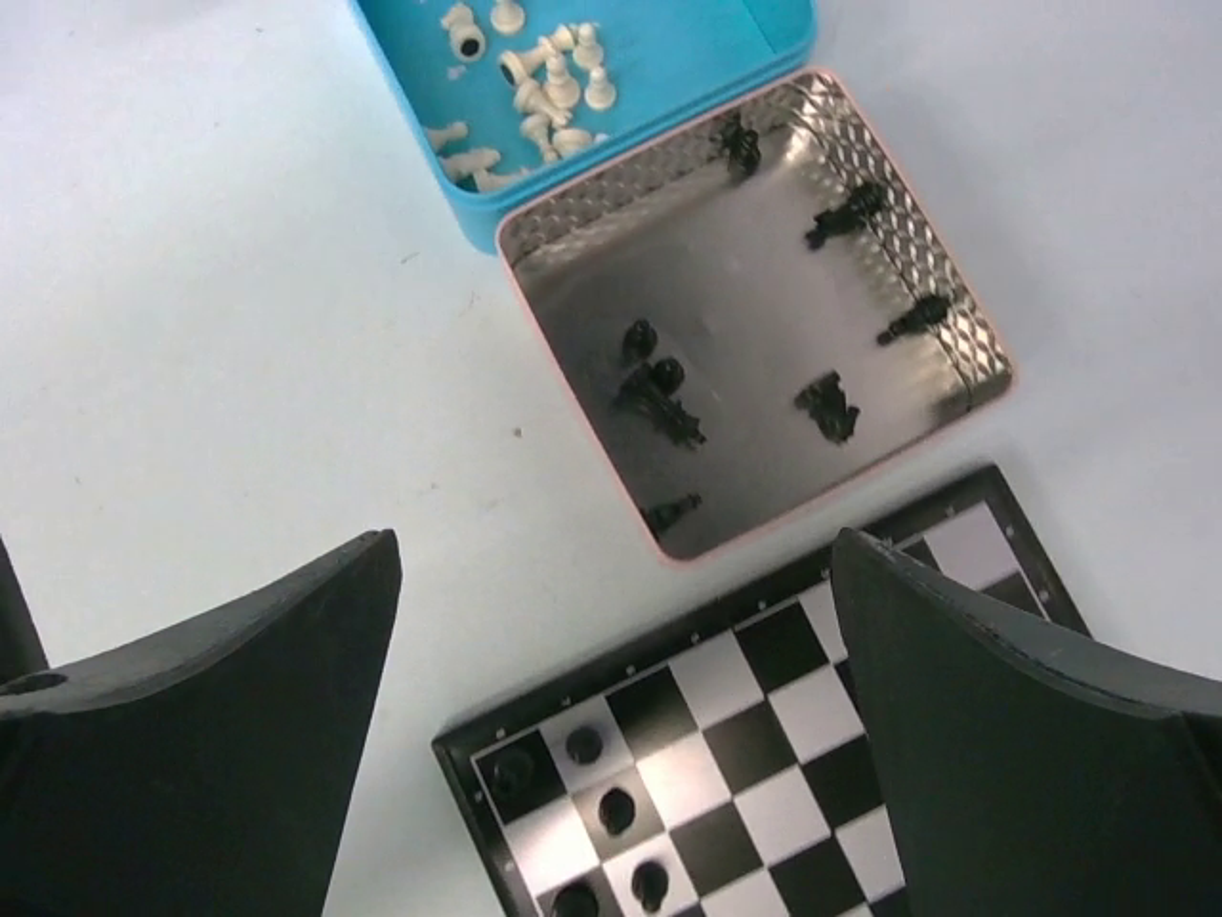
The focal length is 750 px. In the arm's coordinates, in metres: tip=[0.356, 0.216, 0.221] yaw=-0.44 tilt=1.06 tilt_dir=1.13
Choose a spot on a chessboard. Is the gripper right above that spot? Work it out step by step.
Chessboard: at (684, 774)
Going straight down, the gripper lands at: (615, 574)
Error right in the image: about 0.030 m
Error up in the image: about -0.087 m
Image right, in the arm's axes = (cos(yaw), sin(yaw)) = (cos(-0.44), sin(-0.44)) = (0.905, -0.426)
Image up, in the arm's axes = (-sin(yaw), cos(yaw)) = (0.426, 0.905)
Move = error right * image right + error up * image up = 0.030 * (0.905, -0.426) + (-0.087) * (0.426, 0.905) = (-0.010, -0.092) m
Goal = tip + move = (0.356, 0.216) + (-0.010, -0.092) = (0.346, 0.124) m
Distance to move = sqrt((-0.010)^2 + (-0.092)^2) = 0.093 m
Lined up (within 0.02 m)? 0.093 >= 0.02, so no
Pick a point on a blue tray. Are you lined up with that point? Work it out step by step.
Blue tray: at (680, 56)
Going straight down, the gripper lands at: (615, 574)
Error right in the image: about 0.033 m
Error up in the image: about 0.261 m
Image right, in the arm's axes = (cos(yaw), sin(yaw)) = (cos(-0.44), sin(-0.44)) = (0.905, -0.426)
Image up, in the arm's axes = (-sin(yaw), cos(yaw)) = (0.426, 0.905)
Move = error right * image right + error up * image up = 0.033 * (0.905, -0.426) + 0.261 * (0.426, 0.905) = (0.141, 0.222) m
Goal = tip + move = (0.356, 0.216) + (0.141, 0.222) = (0.497, 0.438) m
Distance to move = sqrt(0.141^2 + 0.222^2) = 0.263 m
Lined up (within 0.02 m)? 0.263 >= 0.02, so no
